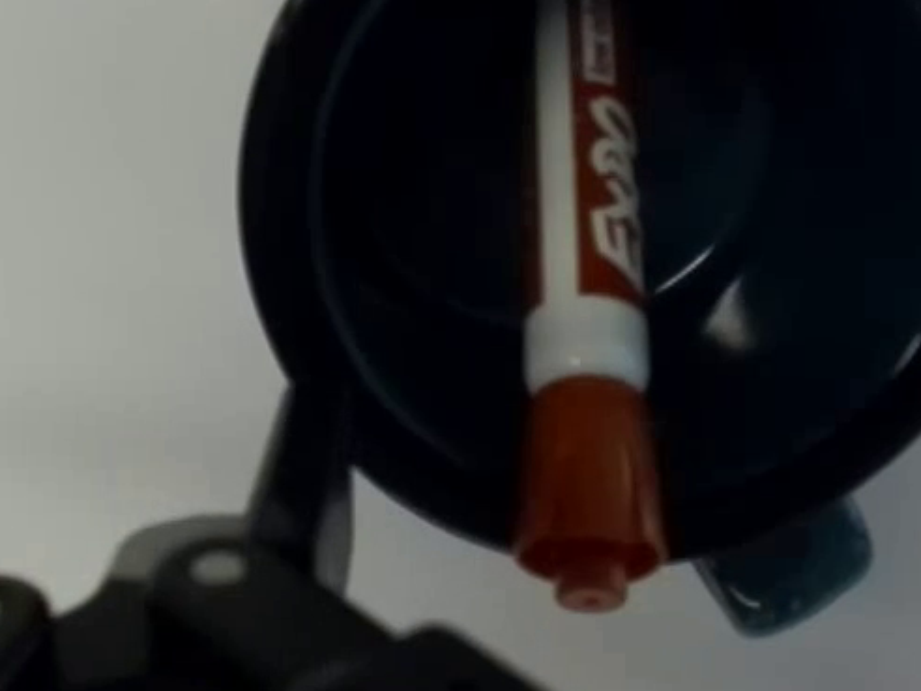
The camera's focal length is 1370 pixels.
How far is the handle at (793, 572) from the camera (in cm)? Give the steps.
Physical span ~ 2.5 cm
Edge pixels: (720, 605), (871, 539)
Apparent span = sqrt((871 - 720)**2 + (605 - 539)**2) = 165 px
Depth = focal length * physical span / apparent span = 1370 * 2.5 / 165 = 20.8 cm
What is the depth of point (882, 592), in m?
0.293
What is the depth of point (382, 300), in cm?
20.5
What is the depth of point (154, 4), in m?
0.251
